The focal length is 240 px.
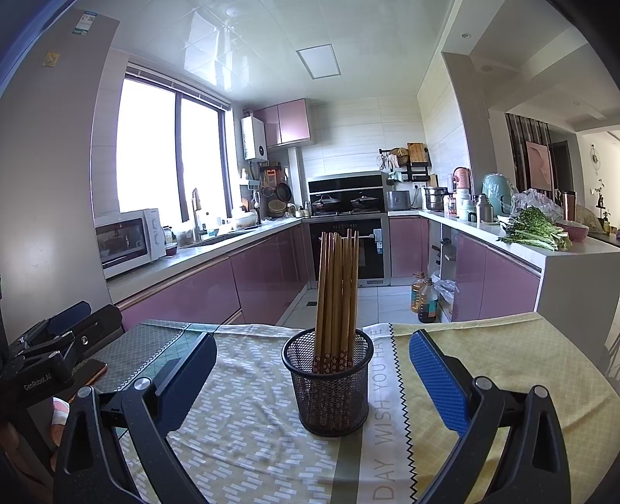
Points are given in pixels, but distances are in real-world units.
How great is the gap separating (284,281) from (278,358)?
66.99 inches

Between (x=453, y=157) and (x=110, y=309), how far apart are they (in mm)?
2335

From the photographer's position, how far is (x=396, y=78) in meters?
1.84

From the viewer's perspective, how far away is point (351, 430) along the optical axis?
213 mm

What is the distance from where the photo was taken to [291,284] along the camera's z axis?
2.23 meters

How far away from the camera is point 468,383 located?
0.216ft

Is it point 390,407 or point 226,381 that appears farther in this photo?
point 226,381

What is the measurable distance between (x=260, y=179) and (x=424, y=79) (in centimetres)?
229.7

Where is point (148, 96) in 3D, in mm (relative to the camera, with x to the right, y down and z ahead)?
(-1270, -1341, 1151)

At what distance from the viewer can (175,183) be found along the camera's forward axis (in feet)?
5.32

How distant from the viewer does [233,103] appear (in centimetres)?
212.5

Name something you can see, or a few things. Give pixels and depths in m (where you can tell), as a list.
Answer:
- cloth-covered table (248, 446): 0.202 m
- black mesh holder (328, 384)
- phone (91, 370)

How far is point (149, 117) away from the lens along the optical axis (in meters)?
1.22

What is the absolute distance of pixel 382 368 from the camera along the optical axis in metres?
0.31

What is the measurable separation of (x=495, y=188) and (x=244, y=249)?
1.72 m

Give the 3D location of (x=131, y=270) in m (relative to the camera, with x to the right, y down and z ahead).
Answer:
(-0.798, 0.011, 0.833)

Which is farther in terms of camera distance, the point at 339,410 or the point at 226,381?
the point at 226,381

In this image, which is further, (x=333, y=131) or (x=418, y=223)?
(x=333, y=131)
